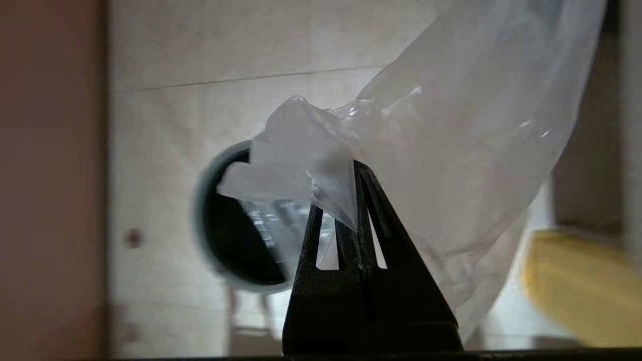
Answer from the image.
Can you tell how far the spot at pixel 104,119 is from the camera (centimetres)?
92.8 cm.
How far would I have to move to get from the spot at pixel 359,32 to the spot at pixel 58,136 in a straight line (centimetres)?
78.9 cm.
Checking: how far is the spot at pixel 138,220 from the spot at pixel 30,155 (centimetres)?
29.0 cm.
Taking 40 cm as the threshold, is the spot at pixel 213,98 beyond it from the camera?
Yes.
